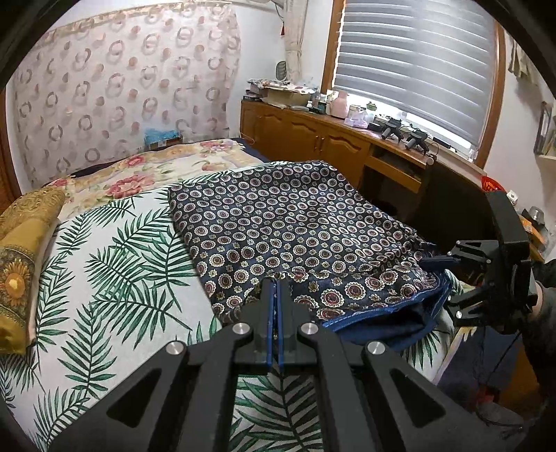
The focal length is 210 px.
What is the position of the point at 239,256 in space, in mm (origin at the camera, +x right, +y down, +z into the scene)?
(-39, 27, 224)

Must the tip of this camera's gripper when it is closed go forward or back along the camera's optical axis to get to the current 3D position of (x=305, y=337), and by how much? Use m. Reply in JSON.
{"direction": "back", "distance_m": 0.056}

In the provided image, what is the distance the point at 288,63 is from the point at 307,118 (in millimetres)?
875

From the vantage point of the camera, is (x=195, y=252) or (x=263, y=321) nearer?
(x=263, y=321)

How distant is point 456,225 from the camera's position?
2.025 feet

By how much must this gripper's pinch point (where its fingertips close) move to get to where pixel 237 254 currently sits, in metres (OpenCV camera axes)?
(-0.041, -0.010, 0.095)

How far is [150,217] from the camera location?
279mm

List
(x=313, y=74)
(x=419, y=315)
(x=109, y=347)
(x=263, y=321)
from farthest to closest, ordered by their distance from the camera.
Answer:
(x=313, y=74) → (x=419, y=315) → (x=109, y=347) → (x=263, y=321)

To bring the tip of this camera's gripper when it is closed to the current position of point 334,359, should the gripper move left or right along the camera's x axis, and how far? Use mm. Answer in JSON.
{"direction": "right", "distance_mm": 20}

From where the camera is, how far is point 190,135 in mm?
1818

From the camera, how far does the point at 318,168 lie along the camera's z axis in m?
0.352

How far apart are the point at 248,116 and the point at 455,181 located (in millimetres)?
1984

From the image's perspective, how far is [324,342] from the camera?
7.0cm

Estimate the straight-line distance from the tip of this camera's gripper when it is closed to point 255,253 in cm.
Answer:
10.6

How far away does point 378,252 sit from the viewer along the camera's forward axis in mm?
251

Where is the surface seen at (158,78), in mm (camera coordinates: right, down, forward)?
(-1037, -1342, 1306)

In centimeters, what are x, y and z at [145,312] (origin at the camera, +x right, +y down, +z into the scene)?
(-12.9, 8.0, 17.0)

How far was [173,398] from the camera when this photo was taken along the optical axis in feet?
0.147

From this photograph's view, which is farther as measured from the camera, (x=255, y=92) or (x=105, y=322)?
(x=255, y=92)

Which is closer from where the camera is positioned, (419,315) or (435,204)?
(419,315)

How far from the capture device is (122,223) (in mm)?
260

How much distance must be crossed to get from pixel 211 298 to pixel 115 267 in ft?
0.442

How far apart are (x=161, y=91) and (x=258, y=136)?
107.3 cm

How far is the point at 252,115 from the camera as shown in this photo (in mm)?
1915

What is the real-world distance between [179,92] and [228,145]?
2.972ft

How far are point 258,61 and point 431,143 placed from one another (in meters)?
1.862

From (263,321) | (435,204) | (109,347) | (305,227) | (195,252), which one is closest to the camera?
(263,321)
